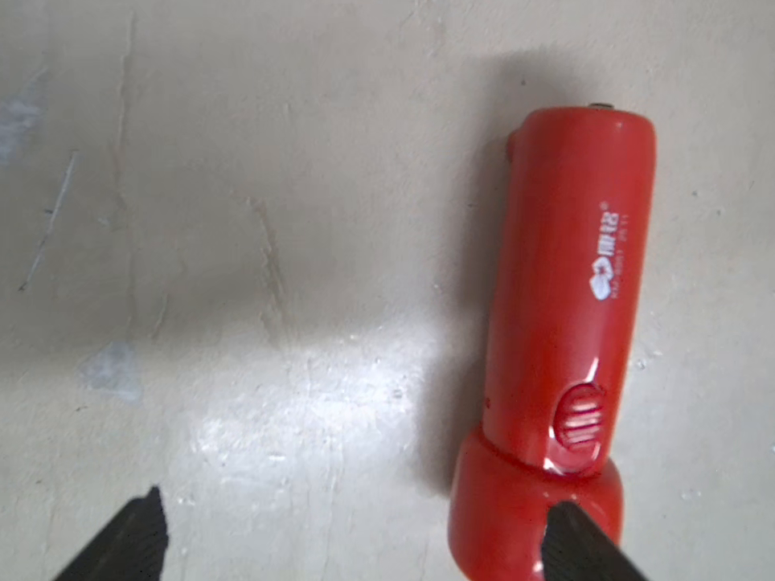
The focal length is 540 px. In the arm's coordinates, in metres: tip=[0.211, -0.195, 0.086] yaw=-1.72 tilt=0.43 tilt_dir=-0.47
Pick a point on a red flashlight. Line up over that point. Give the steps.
Red flashlight: pixel (584, 153)
Where the gripper would land: (328, 390)
Error right in the picture: about 0.061 m
Error up in the picture: about 0.065 m
Picture right, in the arm's axes = (cos(yaw), sin(yaw)) = (cos(-1.72), sin(-1.72)) = (-0.149, -0.989)
Picture up, in the arm's axes = (-sin(yaw), cos(yaw)) = (0.989, -0.149)
Move = error right * picture right + error up * picture up = 0.061 * (-0.149, -0.989) + 0.065 * (0.989, -0.149) = (0.055, -0.070) m
Target = tip + move = (0.211, -0.195) + (0.055, -0.070) = (0.266, -0.265) m
Distance to move = sqrt(0.055^2 + (-0.070)^2) = 0.089 m
Lined up before the move (within 0.02 m)? 0.089 >= 0.02, so no
